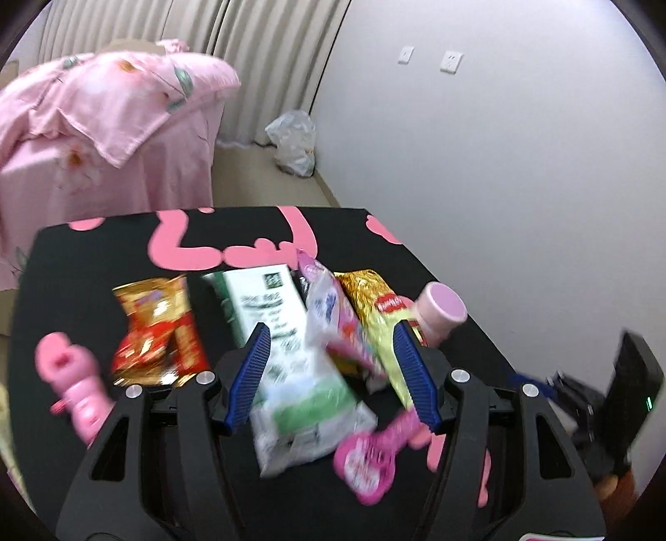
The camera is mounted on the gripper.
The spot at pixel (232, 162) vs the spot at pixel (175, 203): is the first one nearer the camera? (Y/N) N
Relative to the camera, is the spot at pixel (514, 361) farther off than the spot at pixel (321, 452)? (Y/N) Y
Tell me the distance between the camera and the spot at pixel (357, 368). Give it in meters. around 0.186 meters
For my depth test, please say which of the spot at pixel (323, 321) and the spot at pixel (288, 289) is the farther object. the spot at pixel (288, 289)
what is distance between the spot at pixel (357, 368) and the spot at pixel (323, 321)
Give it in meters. around 0.066 meters
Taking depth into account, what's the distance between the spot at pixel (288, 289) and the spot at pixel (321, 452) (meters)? around 0.126 meters
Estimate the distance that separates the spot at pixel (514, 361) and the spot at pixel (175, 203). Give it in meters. around 0.853 meters
